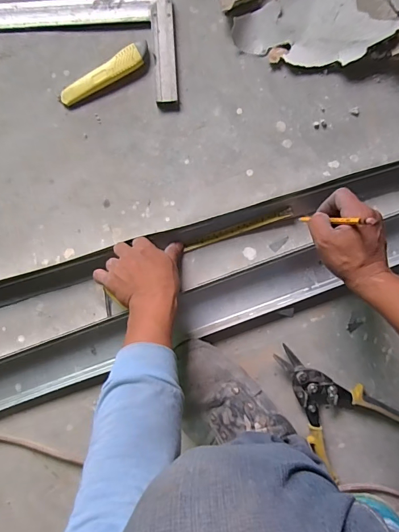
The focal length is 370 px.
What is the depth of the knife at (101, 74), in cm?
57.4
